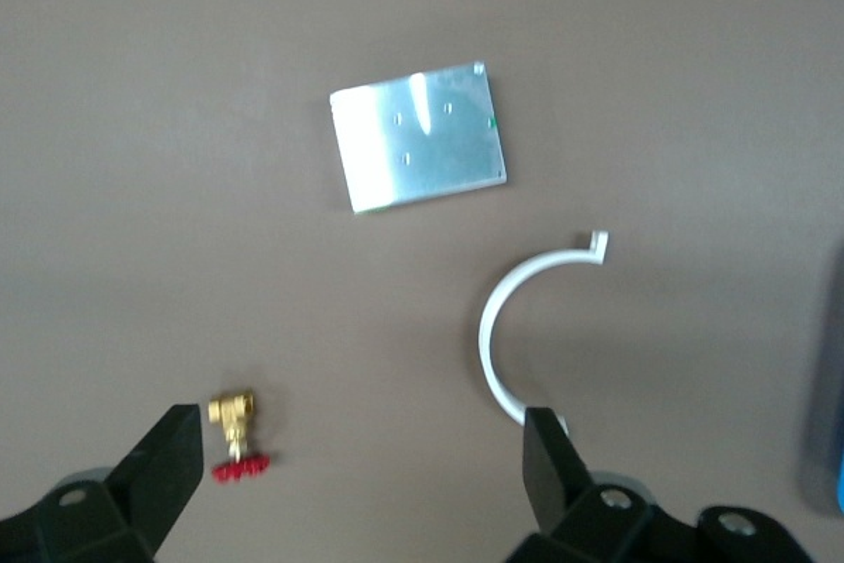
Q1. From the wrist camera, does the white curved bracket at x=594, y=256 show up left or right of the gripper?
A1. right

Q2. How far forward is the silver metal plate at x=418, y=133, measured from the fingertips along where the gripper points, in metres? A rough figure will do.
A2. about 0.30 metres

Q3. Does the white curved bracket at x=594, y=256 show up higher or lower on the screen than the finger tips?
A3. higher

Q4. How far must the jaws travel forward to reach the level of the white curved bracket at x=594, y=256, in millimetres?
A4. about 303 millimetres

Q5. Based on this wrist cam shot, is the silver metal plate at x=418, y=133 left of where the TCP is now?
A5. no

